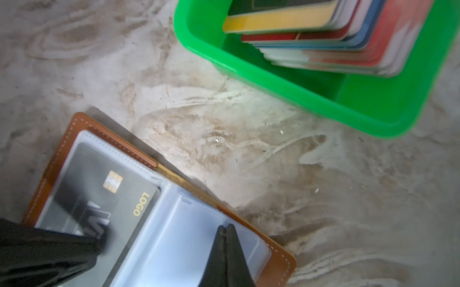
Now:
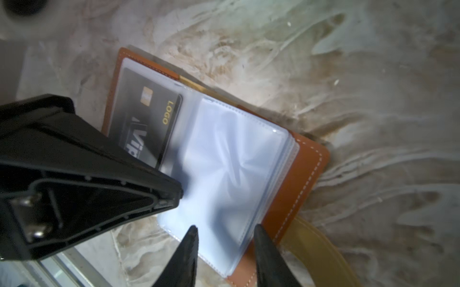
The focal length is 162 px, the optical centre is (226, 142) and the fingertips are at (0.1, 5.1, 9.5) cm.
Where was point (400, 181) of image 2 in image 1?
[358, 276]
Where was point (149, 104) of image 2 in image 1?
[115, 191]
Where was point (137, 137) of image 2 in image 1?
[93, 224]
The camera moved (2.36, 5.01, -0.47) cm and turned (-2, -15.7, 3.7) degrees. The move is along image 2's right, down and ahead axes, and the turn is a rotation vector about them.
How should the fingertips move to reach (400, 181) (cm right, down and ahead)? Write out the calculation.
Match in image 1: (358, 276)
Lens distortion: small
With the camera's turn undone = (358, 276) rotated by (2, 15.7, -3.7) degrees = (462, 298)
Parallax in y = 298 − 181 = 117 px
Pixels from centre = 298 − 142 = 156 px
Depth = (focal length × move down − pixels from centre × move ahead) / parallax = (162 × 5.01 − 156 × (-0.47)) / 117 = (811.62 − (-73.32)) / 117 = 884.94 / 117 = 7.6 cm
Right of the camera = (x − centre x) × depth / focal length = (400 − 226) × 7.6 / 162 = 8.2 cm
Down from the camera = (y − centre y) × depth / focal length = (181 − 142) × 7.6 / 162 = 1.8 cm
Offset = (right, down, depth) − fingertips = (8.2, 1.8, 7.6) − (0.1, 5.1, 9.5) = (8.1, -3.3, -1.9) cm
Between the fingers? no
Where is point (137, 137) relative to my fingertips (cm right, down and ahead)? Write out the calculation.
Match in image 1: (93, 224)
Lens distortion: small
With the camera's turn undone = (93, 224) rotated by (2, 15.7, -3.7) degrees = (160, 211)
Parallax in y = 211 − 137 = 74 px
Pixels from centre = 211 − 142 = 69 px
Depth = (focal length × move down − pixels from centre × move ahead) / parallax = (162 × 5.01 − 69 × (-0.47)) / 74 = (811.62 − (-32.43)) / 74 = 844.05 / 74 = 11.4 cm
Right of the camera = (x − centre x) × depth / focal length = (137 − 226) × 11.4 / 162 = -6.3 cm
Down from the camera = (y − centre y) × depth / focal length = (137 − 142) × 11.4 / 162 = -0.4 cm
Offset = (right, down, depth) − fingertips = (-6.3, -0.4, 11.4) − (0.1, 5.1, 9.5) = (-6.4, -5.5, 1.9) cm
Between the fingers? no
